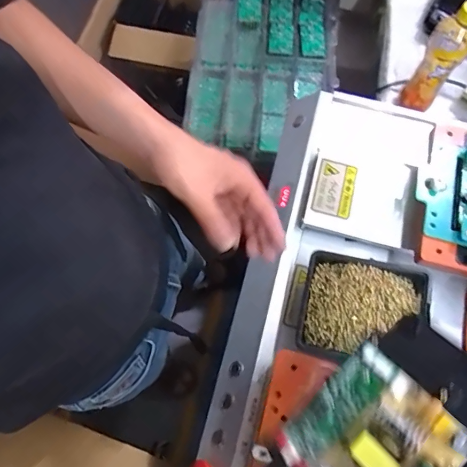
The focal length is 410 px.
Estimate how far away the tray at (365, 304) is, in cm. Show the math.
Edge pixels: (301, 306), (429, 305)
Real span ≈ 14.8 cm
Apparent span = sqrt((429 - 301)^2 + (306 - 305)^2) = 128 px
Distance from the camera = focal length * real span / apparent span = 410 * 14.8 / 128 = 47.4 cm
